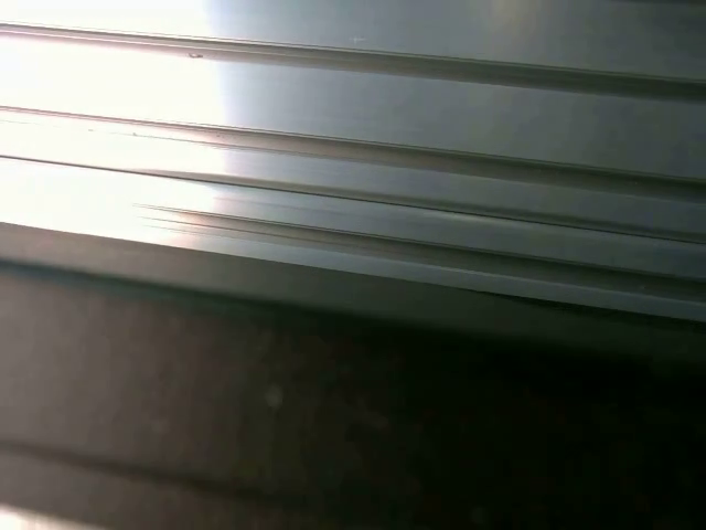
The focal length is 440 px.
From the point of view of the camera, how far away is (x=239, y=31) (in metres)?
0.189

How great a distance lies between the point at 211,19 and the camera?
190mm

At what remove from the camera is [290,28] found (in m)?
0.186

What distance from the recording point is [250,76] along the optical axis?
19.0cm

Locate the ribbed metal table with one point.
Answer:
(353, 133)

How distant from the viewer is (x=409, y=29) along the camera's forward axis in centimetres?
17.9

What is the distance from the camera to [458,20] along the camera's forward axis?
0.175 meters

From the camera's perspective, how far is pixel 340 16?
18.3 centimetres
